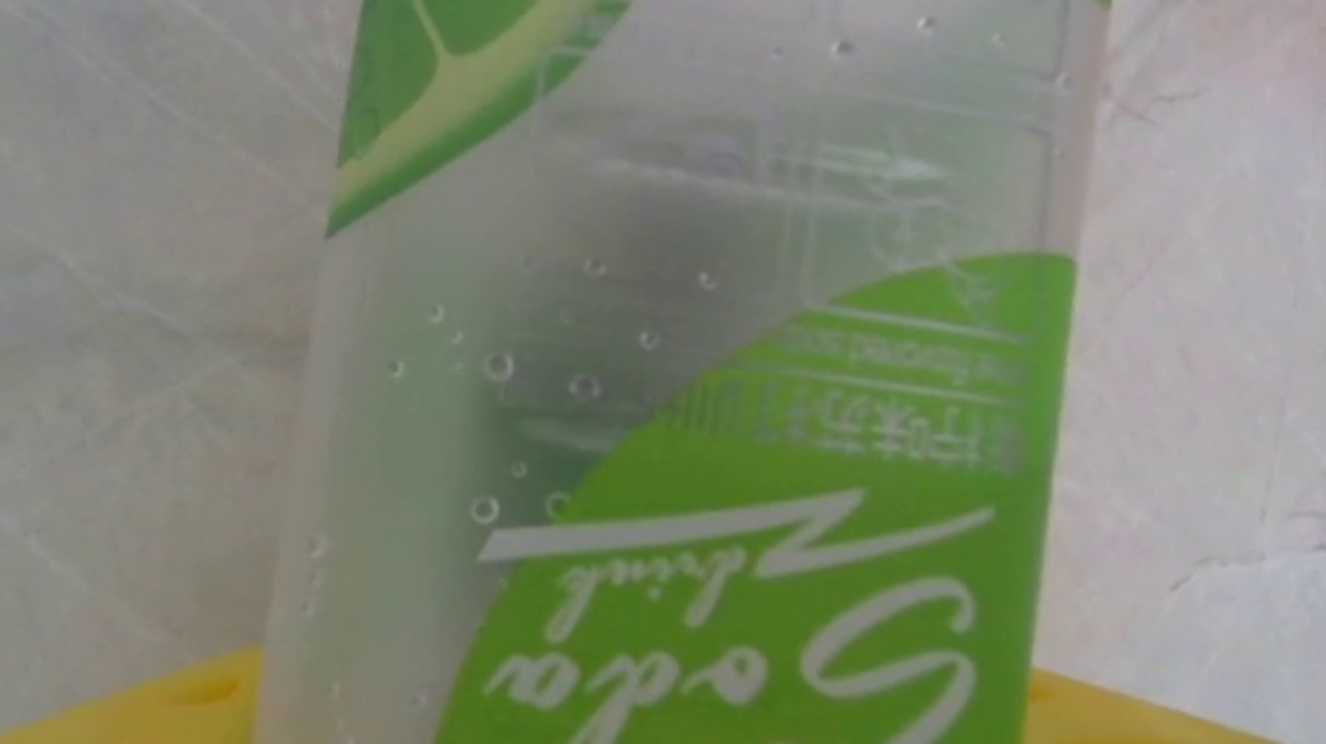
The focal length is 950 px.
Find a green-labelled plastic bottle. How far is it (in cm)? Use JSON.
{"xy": [682, 358], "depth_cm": 6.0}
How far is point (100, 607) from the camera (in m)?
0.10
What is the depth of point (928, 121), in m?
0.06
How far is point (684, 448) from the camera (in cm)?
6.0
